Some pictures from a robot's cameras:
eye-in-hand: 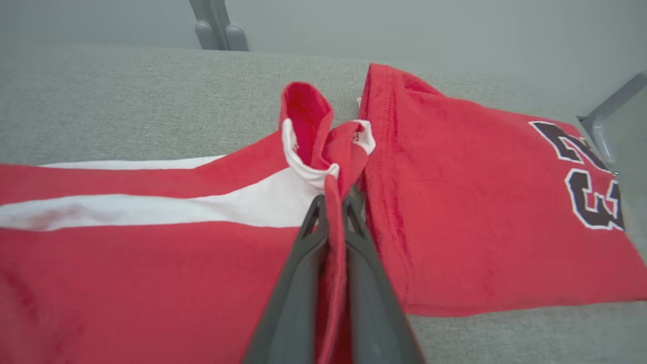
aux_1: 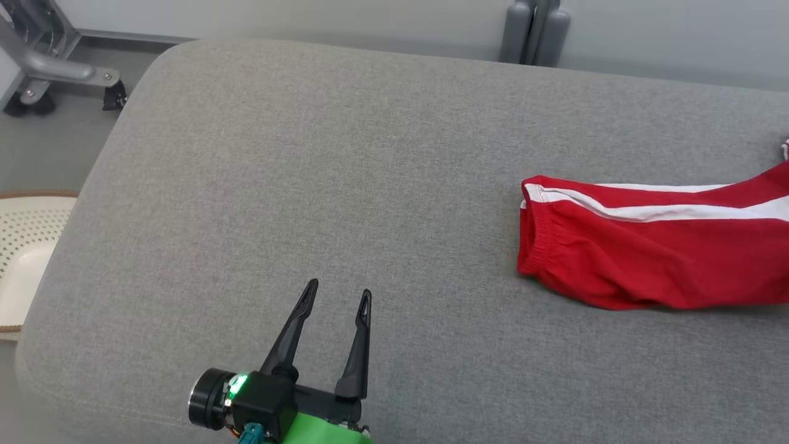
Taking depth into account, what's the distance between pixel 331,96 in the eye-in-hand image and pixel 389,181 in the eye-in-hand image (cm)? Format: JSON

{"answer_cm": 11.6}

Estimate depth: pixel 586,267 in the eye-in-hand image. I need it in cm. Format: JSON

{"answer_cm": 15.1}

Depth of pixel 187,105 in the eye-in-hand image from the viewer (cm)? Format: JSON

{"answer_cm": 22.4}

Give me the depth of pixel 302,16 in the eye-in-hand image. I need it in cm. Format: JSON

{"answer_cm": 49.8}

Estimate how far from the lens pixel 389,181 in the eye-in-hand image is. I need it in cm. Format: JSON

{"answer_cm": 16.2}

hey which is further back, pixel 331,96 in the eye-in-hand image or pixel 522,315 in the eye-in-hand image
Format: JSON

{"answer": "pixel 331,96 in the eye-in-hand image"}

